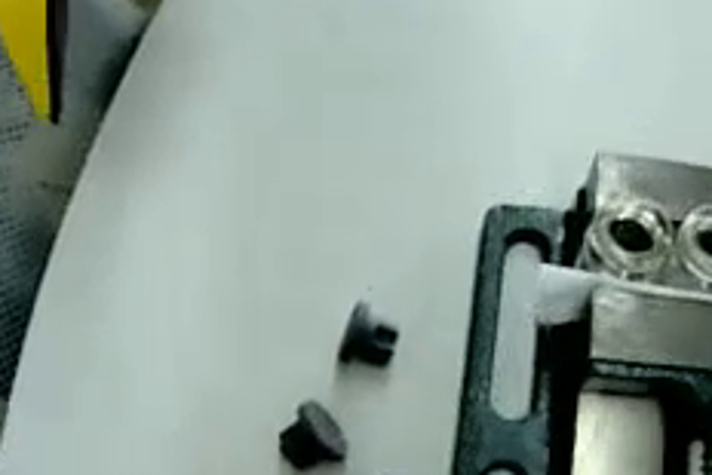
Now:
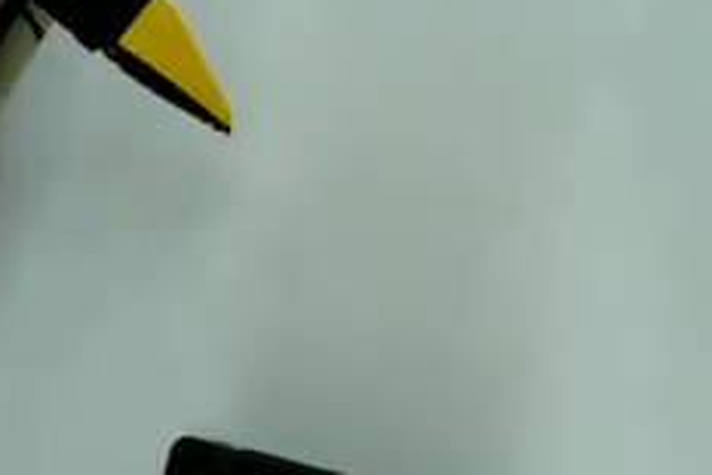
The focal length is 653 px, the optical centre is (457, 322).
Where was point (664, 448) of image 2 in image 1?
out of view
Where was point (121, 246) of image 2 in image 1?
[367, 70]
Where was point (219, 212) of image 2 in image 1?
[464, 39]
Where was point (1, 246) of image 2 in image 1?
[213, 89]
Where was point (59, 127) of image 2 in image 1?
out of view
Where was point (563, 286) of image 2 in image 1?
out of view
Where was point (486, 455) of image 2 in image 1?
out of view
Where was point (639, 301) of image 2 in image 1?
out of view
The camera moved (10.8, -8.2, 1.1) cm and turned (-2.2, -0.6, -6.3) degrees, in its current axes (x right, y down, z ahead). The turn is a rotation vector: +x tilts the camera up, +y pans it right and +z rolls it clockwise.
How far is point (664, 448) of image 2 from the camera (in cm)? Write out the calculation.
Same point in image 1: out of view, so can't triangulate
Depth by eye ≈ 20.6 cm
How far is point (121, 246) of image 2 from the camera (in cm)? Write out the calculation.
Same point in image 1: (367, 70)
Lens distortion: too large to triangulate
Depth by eye ≈ 22.7 cm
